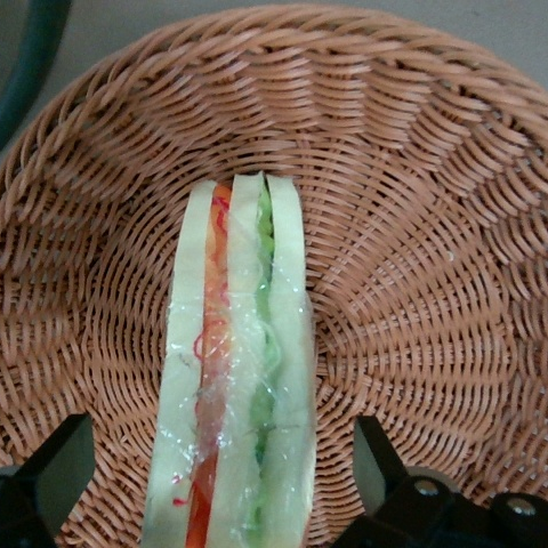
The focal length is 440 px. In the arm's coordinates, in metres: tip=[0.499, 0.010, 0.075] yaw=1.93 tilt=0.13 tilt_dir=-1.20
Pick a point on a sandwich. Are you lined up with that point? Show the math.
Sandwich: pixel (235, 388)
Spot straight below the gripper: (227, 421)
Error right in the image ≈ 0.008 m
Error up in the image ≈ 0.022 m
Image right, in the arm's axes = (cos(yaw), sin(yaw)) = (cos(1.93), sin(1.93)) = (-0.352, 0.936)
Image up, in the arm's axes = (-sin(yaw), cos(yaw)) = (-0.936, -0.352)
Move = error right * image right + error up * image up = 0.008 * (-0.352, 0.936) + 0.022 * (-0.936, -0.352) = (-0.023, 0.000) m
Goal = tip + move = (0.499, 0.010) + (-0.023, 0.000) = (0.476, 0.010) m
Length of the move = sqrt((-0.023)^2 + 0.000^2) = 0.023 m
Lined up (within 0.02 m)? 0.023 >= 0.02, so no
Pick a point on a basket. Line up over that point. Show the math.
Basket: pixel (438, 228)
Spot straight below the gripper: (227, 421)
Error right in the image ≈ 0.088 m
Error up in the image ≈ 0.066 m
Image right, in the arm's axes = (cos(yaw), sin(yaw)) = (cos(1.93), sin(1.93)) = (-0.352, 0.936)
Image up, in the arm's axes = (-sin(yaw), cos(yaw)) = (-0.936, -0.352)
Move = error right * image right + error up * image up = 0.088 * (-0.352, 0.936) + 0.066 * (-0.936, -0.352) = (-0.093, 0.059) m
Goal = tip + move = (0.499, 0.010) + (-0.093, 0.059) = (0.406, 0.069) m
Length of the move = sqrt((-0.093)^2 + 0.059^2) = 0.110 m
Already lined up (within 0.02 m)? 0.110 >= 0.02, so no
